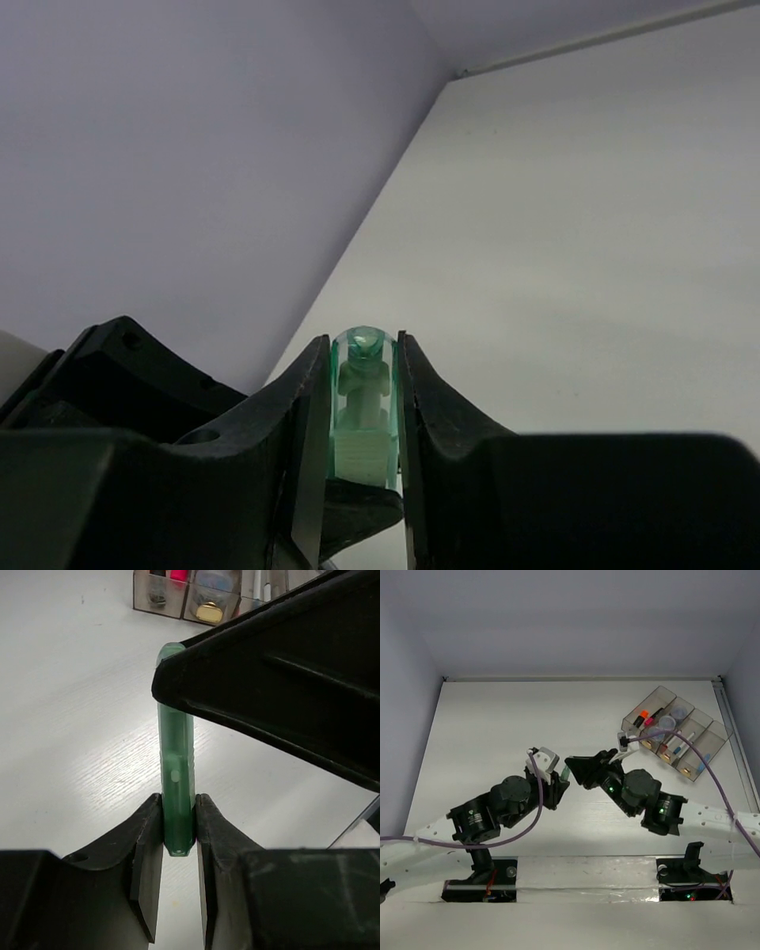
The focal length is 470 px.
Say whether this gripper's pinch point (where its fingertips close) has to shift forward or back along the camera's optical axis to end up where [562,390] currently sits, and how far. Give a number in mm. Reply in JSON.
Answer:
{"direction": "forward", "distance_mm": 236}

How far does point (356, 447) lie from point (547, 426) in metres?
0.27

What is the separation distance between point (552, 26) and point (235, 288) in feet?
1.94

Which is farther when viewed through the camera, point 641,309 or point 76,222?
point 76,222

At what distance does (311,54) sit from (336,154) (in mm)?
145

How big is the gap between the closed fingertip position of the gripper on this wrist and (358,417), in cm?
2.3

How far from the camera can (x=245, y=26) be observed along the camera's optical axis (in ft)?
2.02

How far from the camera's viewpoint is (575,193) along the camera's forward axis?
0.48 metres

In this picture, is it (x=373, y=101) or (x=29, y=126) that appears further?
(x=373, y=101)

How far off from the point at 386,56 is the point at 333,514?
741 mm

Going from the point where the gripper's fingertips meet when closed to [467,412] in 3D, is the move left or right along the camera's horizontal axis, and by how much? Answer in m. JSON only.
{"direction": "right", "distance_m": 0.021}

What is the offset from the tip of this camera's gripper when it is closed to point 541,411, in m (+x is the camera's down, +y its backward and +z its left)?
(0.083, -0.238, -0.137)

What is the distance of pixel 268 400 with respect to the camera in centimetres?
9.5

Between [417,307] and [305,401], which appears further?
[417,307]

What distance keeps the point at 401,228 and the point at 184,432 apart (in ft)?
1.68

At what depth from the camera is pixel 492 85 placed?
0.68m

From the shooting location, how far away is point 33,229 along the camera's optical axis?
1.724 ft

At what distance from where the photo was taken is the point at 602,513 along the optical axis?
3.0 cm

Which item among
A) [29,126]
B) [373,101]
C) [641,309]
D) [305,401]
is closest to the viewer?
[305,401]

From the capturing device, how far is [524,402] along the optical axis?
40.1cm

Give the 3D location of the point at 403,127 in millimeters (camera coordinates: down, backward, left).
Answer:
(-276, -804, -36)

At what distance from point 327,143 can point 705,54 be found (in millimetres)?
484

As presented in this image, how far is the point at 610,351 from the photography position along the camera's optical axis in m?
0.38

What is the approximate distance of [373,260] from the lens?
651 millimetres

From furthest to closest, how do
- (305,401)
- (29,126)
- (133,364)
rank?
(29,126) → (133,364) → (305,401)

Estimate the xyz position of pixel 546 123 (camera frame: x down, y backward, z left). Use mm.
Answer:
(-197, -559, -197)

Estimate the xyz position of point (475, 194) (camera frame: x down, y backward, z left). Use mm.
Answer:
(-117, -580, -115)
